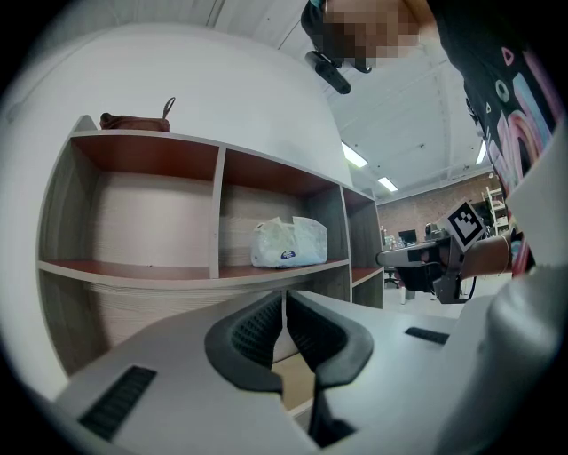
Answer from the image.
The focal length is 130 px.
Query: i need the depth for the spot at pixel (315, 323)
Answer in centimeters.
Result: About 6.8 centimeters.
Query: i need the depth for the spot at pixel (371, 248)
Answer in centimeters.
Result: About 52.0 centimeters.
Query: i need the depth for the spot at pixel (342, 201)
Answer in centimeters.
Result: About 35.4 centimeters.
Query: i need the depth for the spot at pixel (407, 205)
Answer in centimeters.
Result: About 313.1 centimeters.
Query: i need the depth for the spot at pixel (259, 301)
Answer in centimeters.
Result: About 8.1 centimeters.
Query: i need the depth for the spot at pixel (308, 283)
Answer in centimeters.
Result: About 41.4 centimeters.
